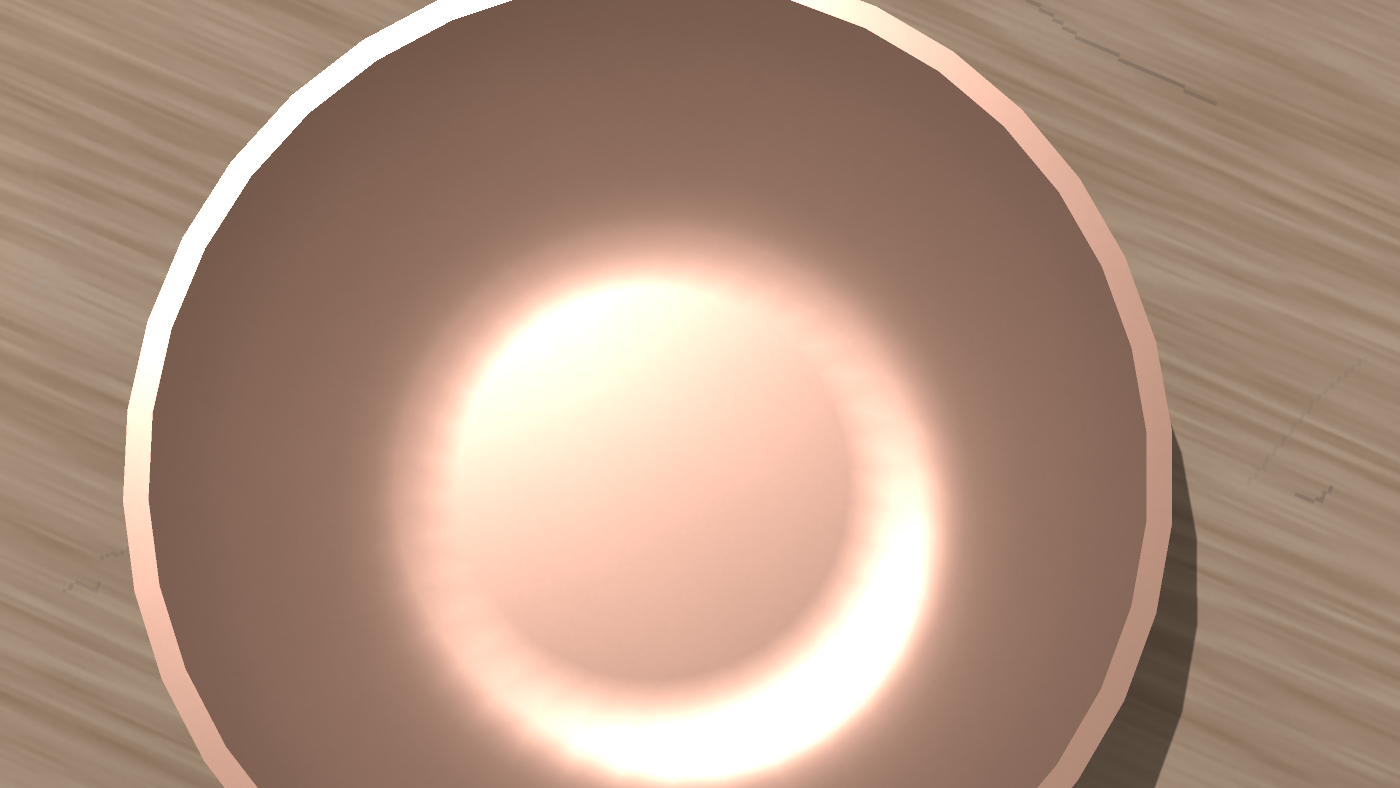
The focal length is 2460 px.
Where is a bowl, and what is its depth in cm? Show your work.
Pixel: (648, 418)
Edge pixels: (131, 394), (1164, 394)
Size in the image = 1164 − 131 = 1033 px
Physical size ≈ 12.2 cm
Distance from the camera = focal length × physical size / size in the image = 2460 × 12.2 / 1033 = 29.1 cm
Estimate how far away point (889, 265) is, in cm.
31.2
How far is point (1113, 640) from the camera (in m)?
0.288
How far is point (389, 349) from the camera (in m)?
0.312
